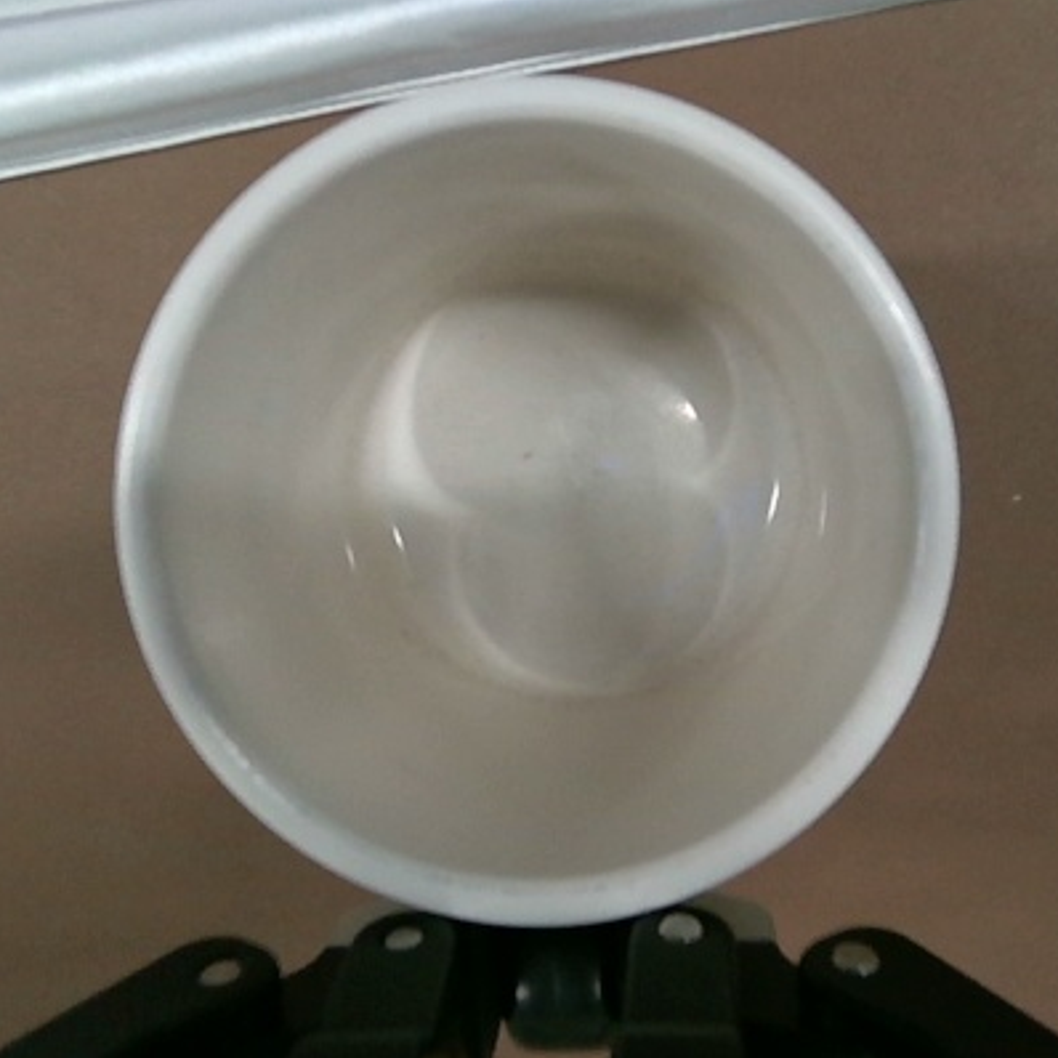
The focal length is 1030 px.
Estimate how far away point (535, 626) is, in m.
0.191
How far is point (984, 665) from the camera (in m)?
0.230
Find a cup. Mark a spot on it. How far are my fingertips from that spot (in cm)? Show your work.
Where the fingertips would meet: pixel (568, 846), depth ≈ 16.4 cm
Cup: pixel (538, 482), depth ≈ 18.9 cm
Forward = object depth − fingertip depth = 18.9 − 16.4 = 2.5 cm
Right of the fingertips ≈ -0.7 cm
Down from the fingertips ≈ -5.8 cm
Total distance = √(forward² + right² + down²) = √(2.5² + (-0.7)² + (-5.8)²) = 6.4 cm
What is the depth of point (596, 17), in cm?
21.3
